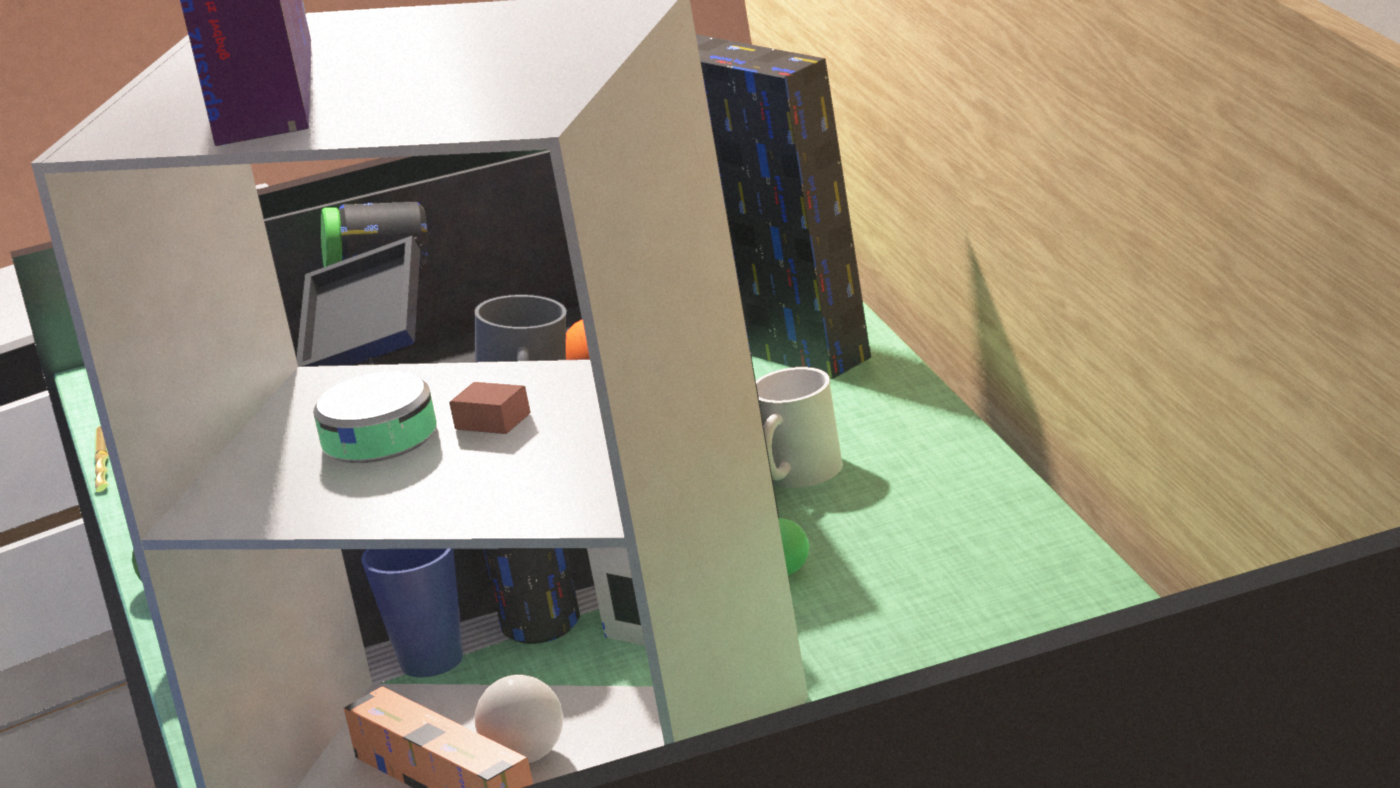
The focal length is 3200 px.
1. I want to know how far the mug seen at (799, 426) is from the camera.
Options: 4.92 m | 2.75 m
2.75 m
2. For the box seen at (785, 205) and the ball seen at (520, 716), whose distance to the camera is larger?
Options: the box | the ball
the box
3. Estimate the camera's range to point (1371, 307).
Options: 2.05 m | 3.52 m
2.05 m
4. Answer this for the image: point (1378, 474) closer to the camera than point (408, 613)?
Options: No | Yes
Yes
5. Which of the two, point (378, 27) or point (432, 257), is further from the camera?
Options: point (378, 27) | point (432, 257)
point (432, 257)
